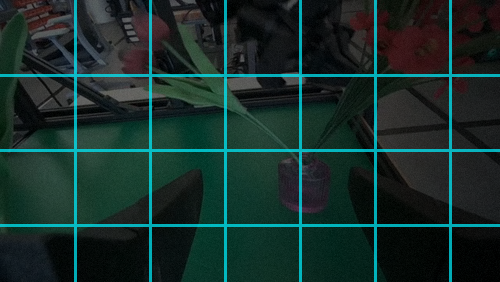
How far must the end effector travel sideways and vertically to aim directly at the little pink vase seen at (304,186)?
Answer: Right by 5.9 cm; down by 11.2 cm
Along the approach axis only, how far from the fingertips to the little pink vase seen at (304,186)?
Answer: 19.0 cm
